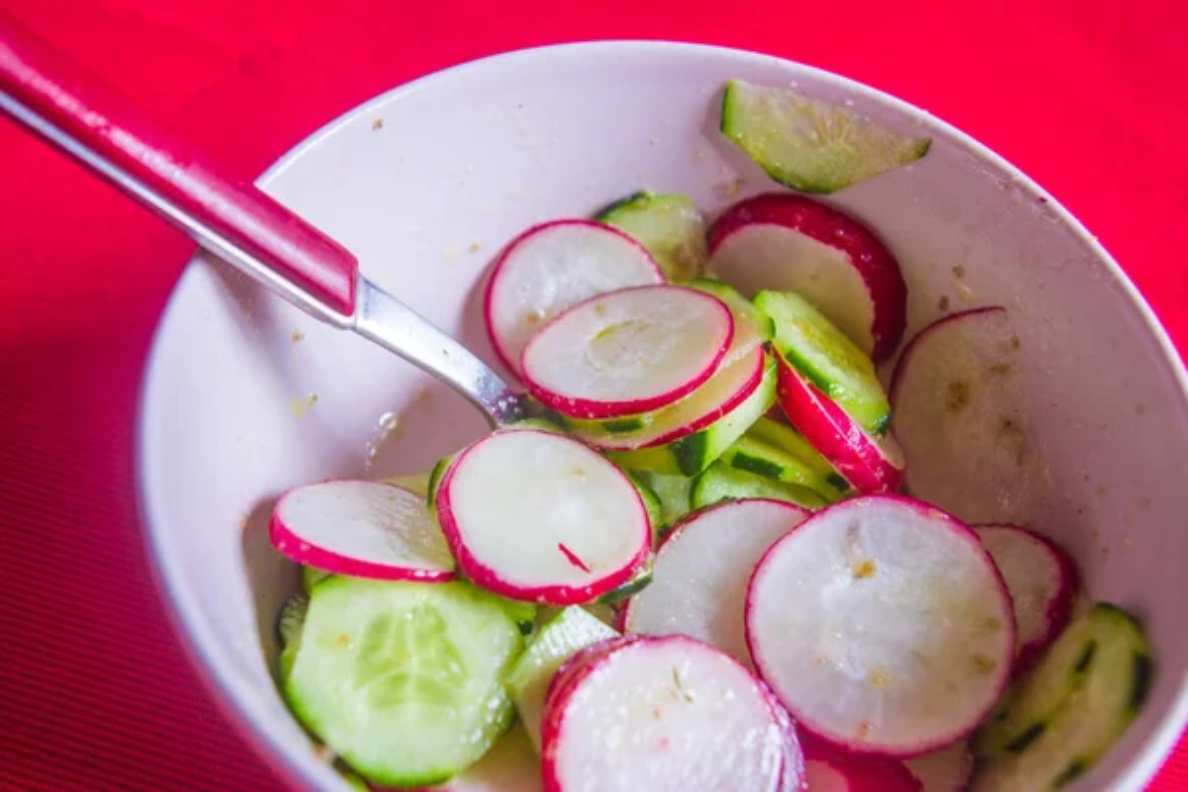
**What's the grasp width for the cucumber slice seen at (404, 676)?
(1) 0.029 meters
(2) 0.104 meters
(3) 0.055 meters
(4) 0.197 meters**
1

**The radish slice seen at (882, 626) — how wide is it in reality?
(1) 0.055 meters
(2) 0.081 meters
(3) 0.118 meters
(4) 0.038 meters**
4

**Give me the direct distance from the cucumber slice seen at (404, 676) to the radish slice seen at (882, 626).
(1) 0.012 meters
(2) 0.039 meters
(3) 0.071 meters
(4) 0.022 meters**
3

